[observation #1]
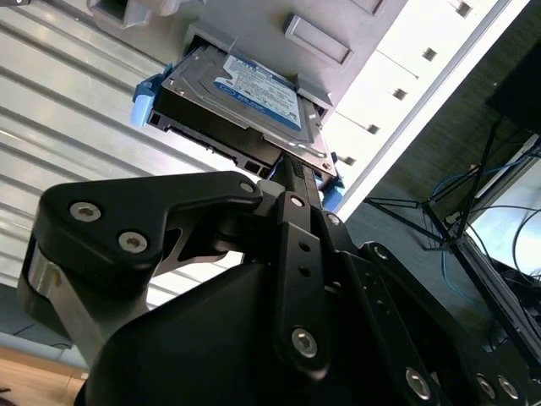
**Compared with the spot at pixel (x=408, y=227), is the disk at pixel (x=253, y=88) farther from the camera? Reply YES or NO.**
NO.

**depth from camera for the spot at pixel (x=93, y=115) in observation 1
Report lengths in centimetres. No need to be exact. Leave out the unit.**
32

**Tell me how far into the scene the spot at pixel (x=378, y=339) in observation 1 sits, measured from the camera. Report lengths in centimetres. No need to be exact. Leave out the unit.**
7

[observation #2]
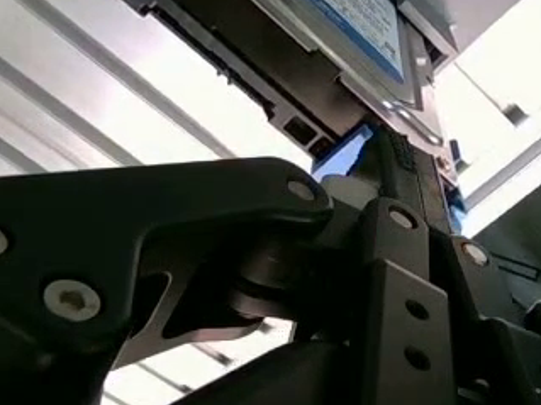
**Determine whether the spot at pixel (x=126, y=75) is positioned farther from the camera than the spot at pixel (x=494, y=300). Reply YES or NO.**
YES.

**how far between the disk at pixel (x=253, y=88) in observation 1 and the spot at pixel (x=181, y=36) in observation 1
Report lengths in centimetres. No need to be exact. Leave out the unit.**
11

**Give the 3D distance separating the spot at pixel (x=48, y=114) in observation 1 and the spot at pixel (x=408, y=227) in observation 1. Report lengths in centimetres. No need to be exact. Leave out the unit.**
141

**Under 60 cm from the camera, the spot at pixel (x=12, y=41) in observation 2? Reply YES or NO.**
YES.

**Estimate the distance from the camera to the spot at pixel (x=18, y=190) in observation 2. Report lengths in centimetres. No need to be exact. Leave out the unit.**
9

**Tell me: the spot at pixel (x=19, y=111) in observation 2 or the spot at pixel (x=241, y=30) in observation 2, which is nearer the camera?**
spot at pixel (x=241, y=30) in observation 2

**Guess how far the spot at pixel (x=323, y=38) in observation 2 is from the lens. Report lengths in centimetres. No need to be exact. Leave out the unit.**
17

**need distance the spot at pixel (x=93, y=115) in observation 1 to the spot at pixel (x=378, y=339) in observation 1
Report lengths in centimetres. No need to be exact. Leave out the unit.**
34

